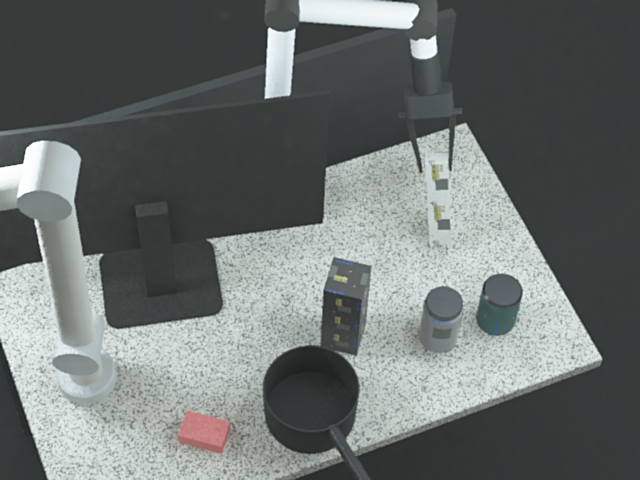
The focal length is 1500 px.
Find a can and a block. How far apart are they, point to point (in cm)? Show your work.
Can: pixel (499, 304), depth ≈ 269.4 cm
Block: pixel (204, 432), depth ≈ 262.9 cm
Difference across the image ≈ 57.1 cm
Depth difference = 269.4 − 262.9 = 6.5 cm
Total distance = √(difference across the image² + depth difference²) = √(57.1² + 6.5²) = 57.5 cm
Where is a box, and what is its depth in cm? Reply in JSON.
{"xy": [345, 305], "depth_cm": 261.3}
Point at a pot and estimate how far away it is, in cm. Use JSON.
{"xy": [313, 402], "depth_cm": 269.6}
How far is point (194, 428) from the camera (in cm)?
263.3
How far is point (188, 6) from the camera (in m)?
4.413
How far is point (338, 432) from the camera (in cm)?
256.3
